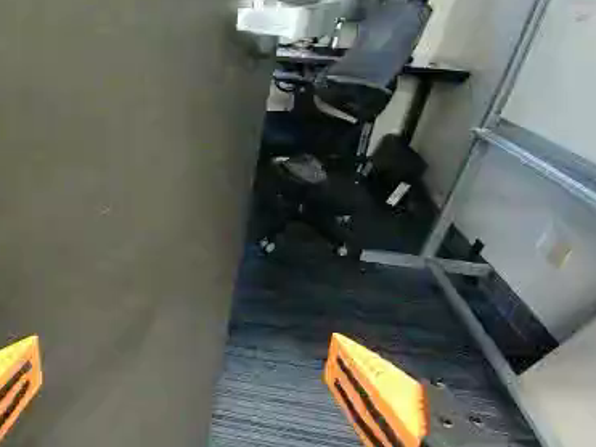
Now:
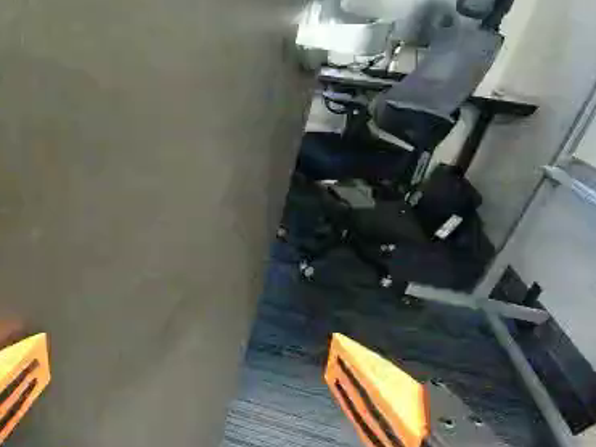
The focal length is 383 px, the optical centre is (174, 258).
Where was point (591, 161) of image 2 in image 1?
[517, 120]
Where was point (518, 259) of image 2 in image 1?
[459, 218]
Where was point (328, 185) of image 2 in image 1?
[281, 162]
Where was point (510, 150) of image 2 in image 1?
[446, 116]
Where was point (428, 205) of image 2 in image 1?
[378, 175]
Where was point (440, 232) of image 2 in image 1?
[391, 200]
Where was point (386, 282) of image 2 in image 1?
[342, 251]
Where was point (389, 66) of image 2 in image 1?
[332, 43]
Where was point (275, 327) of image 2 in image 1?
[242, 304]
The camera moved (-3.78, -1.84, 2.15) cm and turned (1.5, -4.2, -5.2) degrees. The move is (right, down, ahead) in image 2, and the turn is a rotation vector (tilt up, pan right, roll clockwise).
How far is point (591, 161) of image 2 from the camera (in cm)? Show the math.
Match in image 1: (517, 120)
Lens distortion: too large to triangulate
Estimated depth ≈ 113.1 cm
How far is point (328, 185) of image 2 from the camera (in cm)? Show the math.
Match in image 1: (281, 162)
Lens distortion: small
Without the rotation = (281, 162) rotated by (-1.5, 4.2, 5.2) degrees = (319, 182)
Disparity in x = 319 - 328 = -9 px, too small to triangulate
Estimated depth ≈ 167.3 cm
